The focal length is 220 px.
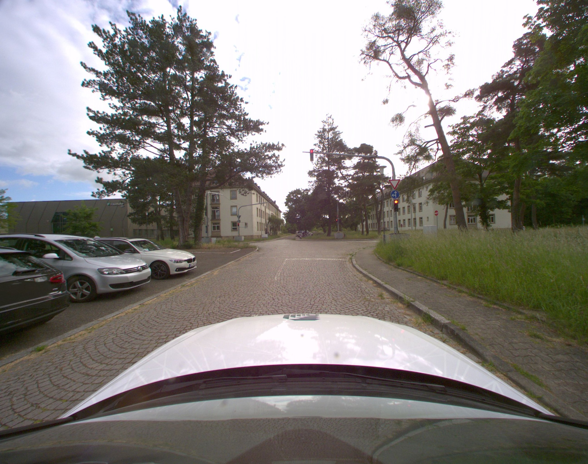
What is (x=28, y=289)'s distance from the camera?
10.6 feet

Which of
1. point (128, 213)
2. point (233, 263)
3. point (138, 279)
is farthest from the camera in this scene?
point (128, 213)

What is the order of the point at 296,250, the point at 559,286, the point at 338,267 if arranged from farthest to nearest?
1. the point at 296,250
2. the point at 338,267
3. the point at 559,286

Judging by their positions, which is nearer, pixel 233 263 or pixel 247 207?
pixel 233 263

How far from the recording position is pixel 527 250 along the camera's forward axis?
482cm

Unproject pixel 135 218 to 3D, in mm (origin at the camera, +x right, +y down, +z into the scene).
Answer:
(-29749, -2122, 40168)

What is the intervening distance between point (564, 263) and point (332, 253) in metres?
11.8

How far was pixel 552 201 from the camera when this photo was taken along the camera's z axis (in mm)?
59169

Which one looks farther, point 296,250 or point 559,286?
point 296,250

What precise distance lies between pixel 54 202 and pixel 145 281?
220ft

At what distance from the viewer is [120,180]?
17.3 m

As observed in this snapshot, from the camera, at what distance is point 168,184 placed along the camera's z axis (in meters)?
15.5

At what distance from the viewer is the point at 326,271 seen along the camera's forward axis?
28.0 feet

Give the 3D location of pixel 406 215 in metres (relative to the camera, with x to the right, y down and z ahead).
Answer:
(30.20, -4.07, 61.25)

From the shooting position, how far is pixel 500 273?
4.20 m

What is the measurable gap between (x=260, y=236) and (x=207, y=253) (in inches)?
1605

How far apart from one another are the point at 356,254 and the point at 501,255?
8.77m

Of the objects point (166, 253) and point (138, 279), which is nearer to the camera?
point (138, 279)

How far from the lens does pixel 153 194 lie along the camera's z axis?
15.2 metres

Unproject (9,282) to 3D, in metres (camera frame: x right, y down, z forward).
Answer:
(-4.08, 0.73, 3.11)

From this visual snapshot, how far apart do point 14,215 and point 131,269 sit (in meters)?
39.7

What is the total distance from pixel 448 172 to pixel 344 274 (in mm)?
13547

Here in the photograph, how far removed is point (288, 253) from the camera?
51.9ft
